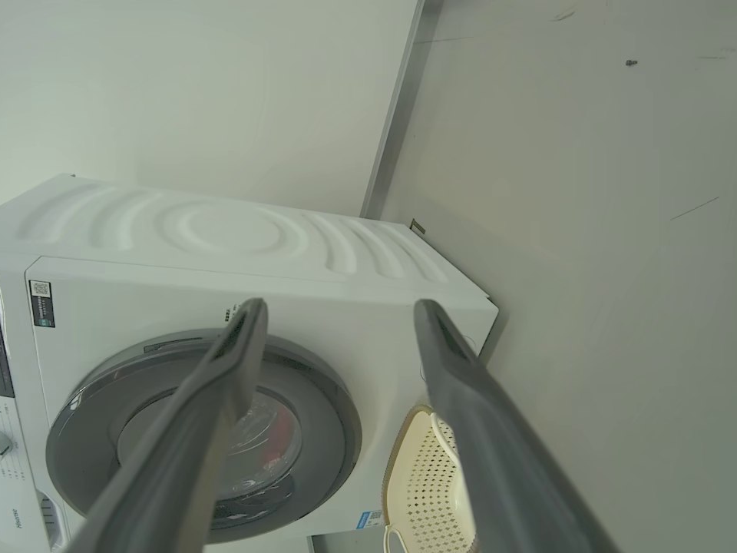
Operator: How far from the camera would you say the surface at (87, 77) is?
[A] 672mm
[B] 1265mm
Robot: A
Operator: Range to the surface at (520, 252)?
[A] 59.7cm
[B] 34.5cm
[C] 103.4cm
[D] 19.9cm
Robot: A
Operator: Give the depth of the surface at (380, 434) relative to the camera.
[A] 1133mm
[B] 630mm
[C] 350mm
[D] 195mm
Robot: B
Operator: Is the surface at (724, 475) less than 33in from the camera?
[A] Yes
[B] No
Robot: A
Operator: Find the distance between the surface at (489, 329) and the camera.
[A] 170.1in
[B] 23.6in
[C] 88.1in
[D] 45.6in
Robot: B
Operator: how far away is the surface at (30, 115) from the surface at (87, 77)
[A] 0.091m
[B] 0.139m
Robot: B
